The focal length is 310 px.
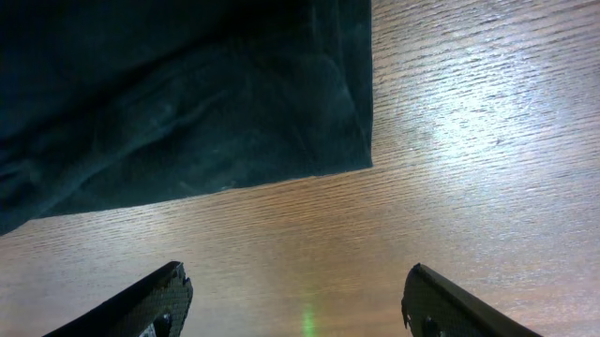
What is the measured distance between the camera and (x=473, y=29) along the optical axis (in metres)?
0.101

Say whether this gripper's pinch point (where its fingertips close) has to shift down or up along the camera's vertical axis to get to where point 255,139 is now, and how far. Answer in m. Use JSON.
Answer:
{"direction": "up", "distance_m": 0.046}

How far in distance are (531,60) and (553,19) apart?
0.014 m

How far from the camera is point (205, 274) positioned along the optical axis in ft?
0.688

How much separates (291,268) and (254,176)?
9.6 cm

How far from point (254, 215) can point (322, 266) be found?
0.210 feet

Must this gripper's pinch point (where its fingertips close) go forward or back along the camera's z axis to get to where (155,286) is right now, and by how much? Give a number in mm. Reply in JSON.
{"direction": "back", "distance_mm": 20}

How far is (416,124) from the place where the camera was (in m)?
0.126

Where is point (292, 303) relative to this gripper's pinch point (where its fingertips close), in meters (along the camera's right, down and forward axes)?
(-0.004, 0.071, 0.141)

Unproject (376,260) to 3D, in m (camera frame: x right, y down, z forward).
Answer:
(0.051, 0.060, 0.194)

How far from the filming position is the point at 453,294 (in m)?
0.071

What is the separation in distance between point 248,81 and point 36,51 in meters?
0.074

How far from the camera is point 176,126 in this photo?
0.116 metres

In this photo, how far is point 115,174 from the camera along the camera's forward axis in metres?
0.129

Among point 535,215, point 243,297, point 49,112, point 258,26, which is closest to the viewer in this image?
point 258,26

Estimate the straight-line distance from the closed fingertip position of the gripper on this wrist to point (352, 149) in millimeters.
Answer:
56

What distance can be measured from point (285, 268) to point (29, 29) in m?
0.172

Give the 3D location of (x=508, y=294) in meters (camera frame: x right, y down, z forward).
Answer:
(0.157, 0.094, 0.223)

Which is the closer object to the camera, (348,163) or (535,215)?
(348,163)

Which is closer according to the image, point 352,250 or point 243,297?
point 352,250

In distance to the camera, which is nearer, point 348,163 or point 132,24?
point 132,24

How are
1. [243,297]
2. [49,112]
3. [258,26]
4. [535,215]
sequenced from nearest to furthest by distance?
[258,26] < [49,112] < [535,215] < [243,297]

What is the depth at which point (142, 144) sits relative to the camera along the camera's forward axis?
0.396 ft

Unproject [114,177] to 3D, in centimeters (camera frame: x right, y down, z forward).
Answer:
(-7.9, 0.4, 13.0)

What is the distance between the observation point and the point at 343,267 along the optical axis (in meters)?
0.200

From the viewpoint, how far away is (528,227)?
0.558ft

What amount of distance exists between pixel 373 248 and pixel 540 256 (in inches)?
4.20
